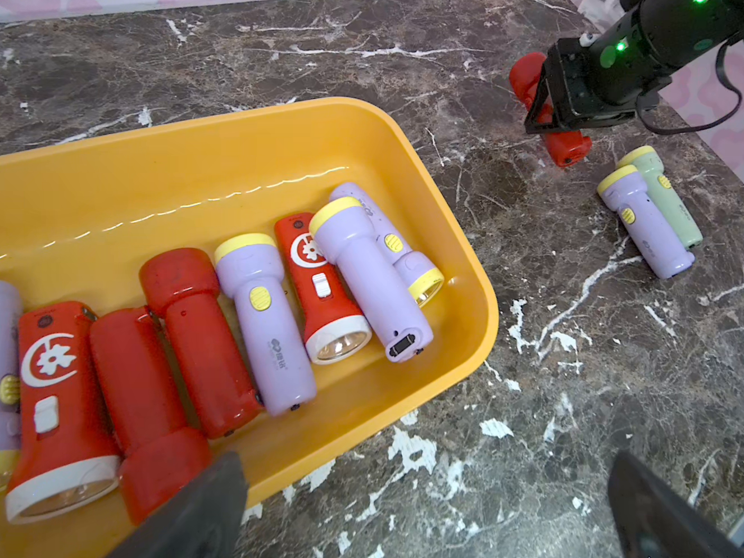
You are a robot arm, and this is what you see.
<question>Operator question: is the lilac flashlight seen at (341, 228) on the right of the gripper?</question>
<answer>no</answer>
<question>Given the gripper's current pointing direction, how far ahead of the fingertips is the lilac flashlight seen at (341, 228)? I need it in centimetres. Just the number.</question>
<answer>19.8</answer>
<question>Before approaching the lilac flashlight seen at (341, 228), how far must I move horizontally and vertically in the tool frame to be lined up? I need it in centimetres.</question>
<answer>left by 6.2, then down by 2.2</answer>
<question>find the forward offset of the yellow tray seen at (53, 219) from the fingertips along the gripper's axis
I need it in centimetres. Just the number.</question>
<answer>19.7</answer>
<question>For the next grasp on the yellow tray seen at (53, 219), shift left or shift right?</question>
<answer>left</answer>
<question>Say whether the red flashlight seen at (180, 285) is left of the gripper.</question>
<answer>yes</answer>
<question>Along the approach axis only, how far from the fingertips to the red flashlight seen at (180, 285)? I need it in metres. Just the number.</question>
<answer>0.156</answer>
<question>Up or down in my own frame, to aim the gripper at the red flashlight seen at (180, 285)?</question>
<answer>down</answer>
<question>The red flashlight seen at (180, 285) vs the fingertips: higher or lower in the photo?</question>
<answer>higher</answer>
